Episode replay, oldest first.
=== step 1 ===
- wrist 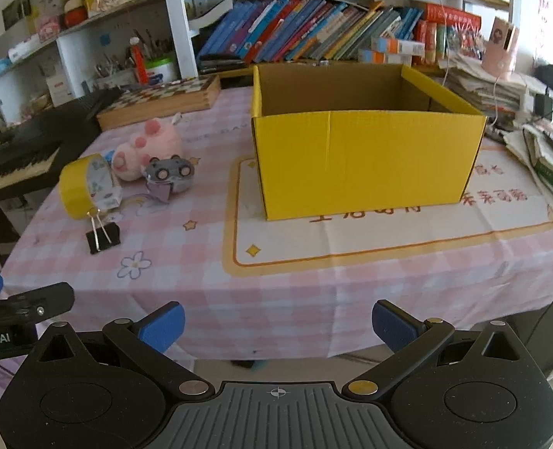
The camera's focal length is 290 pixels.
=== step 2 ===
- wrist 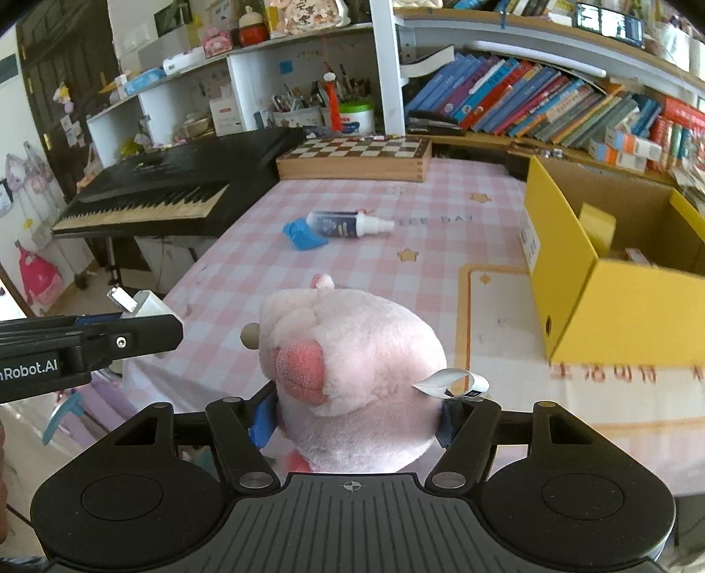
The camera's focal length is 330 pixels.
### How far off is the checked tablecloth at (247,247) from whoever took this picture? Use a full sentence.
From the viewpoint of this photo, the checked tablecloth at (247,247) is 0.452 m away.

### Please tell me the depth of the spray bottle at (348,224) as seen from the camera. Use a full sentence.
The camera is separated from the spray bottle at (348,224) by 0.415 m.

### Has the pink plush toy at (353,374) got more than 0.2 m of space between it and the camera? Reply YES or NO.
NO

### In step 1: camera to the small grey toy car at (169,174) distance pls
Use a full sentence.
The depth of the small grey toy car at (169,174) is 0.326 m.

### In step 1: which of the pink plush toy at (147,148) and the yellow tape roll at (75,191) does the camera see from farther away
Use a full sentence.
Of the pink plush toy at (147,148) and the yellow tape roll at (75,191), the camera is farther from the pink plush toy.

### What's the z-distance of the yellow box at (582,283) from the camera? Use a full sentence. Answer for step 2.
From where the picture was taken, the yellow box at (582,283) is about 0.199 m away.

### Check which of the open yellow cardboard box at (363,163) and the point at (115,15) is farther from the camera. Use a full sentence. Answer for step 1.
Between the open yellow cardboard box at (363,163) and the point at (115,15), the greater distance from the camera belongs to the point at (115,15).

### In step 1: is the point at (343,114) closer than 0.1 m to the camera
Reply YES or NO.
NO

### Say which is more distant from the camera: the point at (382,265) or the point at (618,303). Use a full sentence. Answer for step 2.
Looking at the point at (382,265) and the point at (618,303), the one further back is the point at (382,265).

